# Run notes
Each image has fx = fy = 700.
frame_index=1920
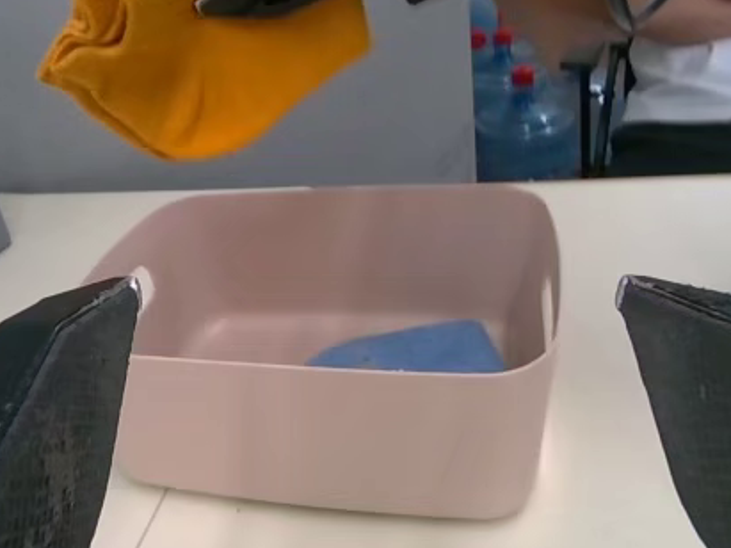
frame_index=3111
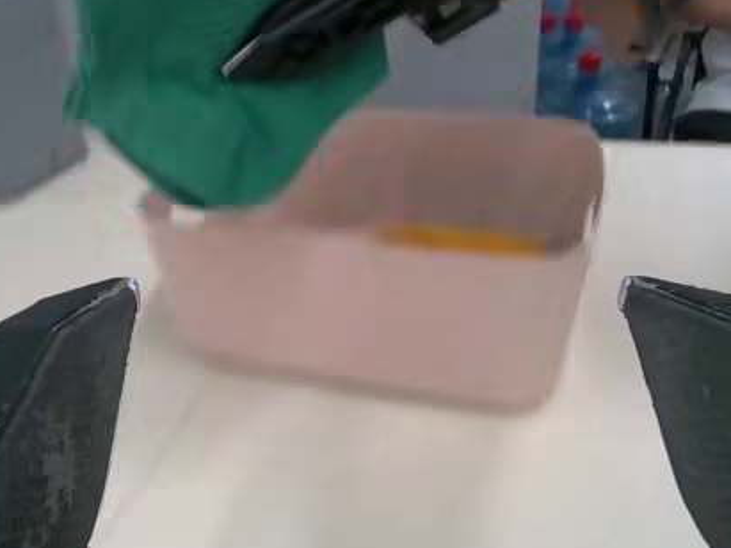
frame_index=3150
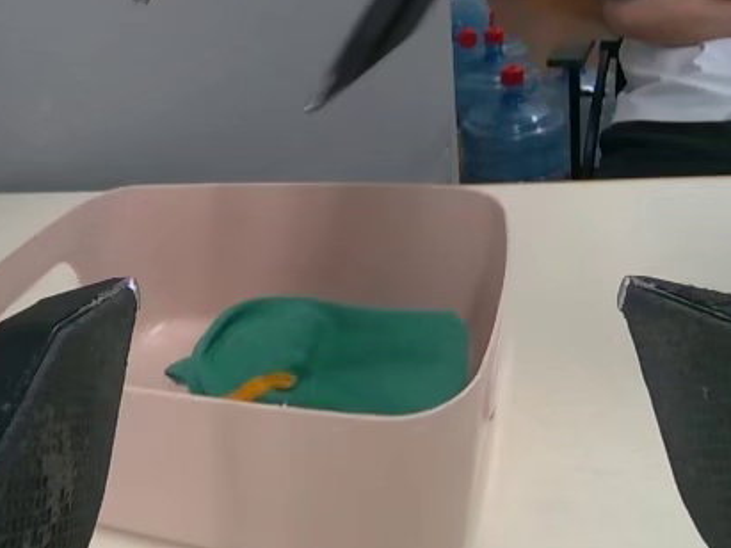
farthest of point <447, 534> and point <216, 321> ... point <216, 321>
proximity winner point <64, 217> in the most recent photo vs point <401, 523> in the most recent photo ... point <401, 523> in the most recent photo
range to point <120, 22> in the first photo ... 22.5 cm
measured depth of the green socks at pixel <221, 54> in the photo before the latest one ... 23.0 cm
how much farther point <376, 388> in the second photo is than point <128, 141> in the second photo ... 14.7 cm
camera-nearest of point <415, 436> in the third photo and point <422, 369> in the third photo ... point <415, 436> in the third photo
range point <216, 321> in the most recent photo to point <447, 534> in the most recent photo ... 17.7 cm
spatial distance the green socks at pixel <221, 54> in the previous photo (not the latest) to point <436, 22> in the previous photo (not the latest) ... 7.4 cm
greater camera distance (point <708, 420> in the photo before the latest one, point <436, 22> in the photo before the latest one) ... point <436, 22> in the photo before the latest one
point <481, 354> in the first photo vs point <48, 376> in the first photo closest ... point <48, 376> in the first photo
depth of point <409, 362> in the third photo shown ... 34.3 cm
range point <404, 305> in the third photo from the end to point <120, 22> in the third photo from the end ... 27.0 cm
